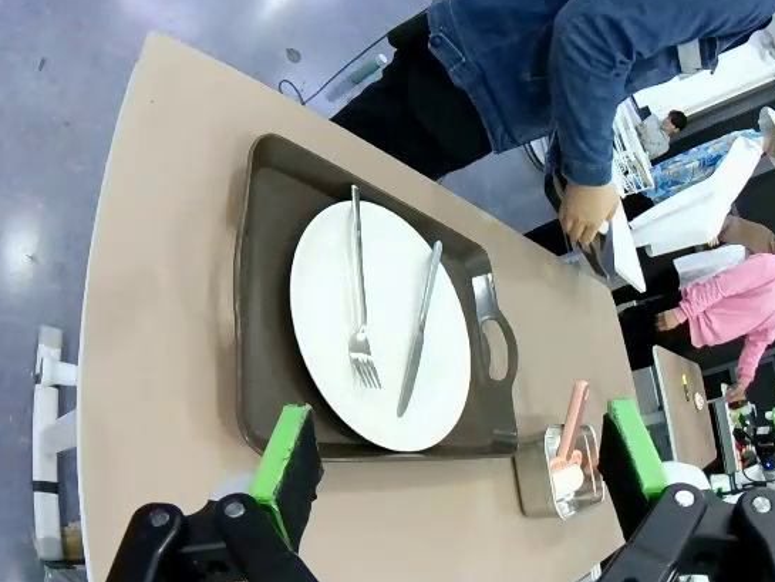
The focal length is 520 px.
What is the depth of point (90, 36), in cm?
123.1
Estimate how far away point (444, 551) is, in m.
0.47
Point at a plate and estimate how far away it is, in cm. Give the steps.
Position in the image: (387, 306)
Edge pixels: (331, 205), (428, 447)
Size in pixels = sqrt((428 - 331)^2 + (447 - 205)^2) = 261 px
Actual size ≈ 25.1 cm
Depth = focal length * actual size / size in pixels = 520 * 25.1 / 261 = 50.0 cm
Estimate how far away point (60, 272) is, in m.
1.04
